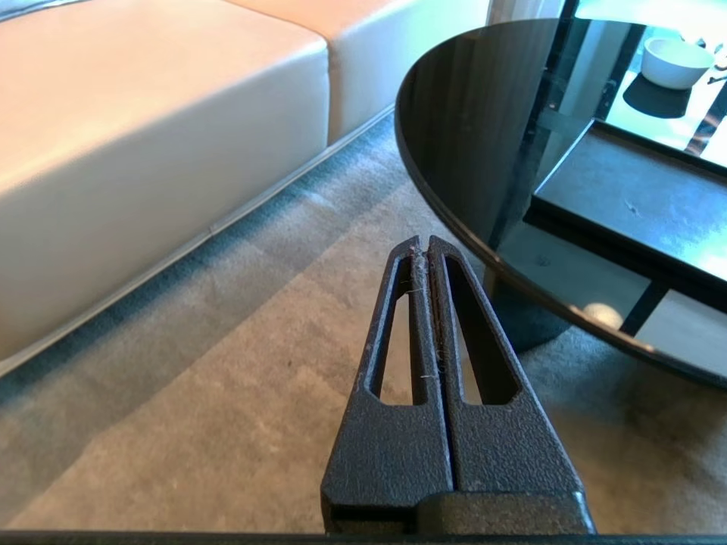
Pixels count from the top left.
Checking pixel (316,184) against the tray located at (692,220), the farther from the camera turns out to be pixel (316,184).
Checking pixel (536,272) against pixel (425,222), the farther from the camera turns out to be pixel (425,222).
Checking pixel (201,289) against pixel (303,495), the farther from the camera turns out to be pixel (201,289).
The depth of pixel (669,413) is 89.1 cm.
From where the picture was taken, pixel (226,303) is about 104.7 cm away.
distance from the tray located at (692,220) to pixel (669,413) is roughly 47.8 cm
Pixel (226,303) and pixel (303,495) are 43.8 cm apart.
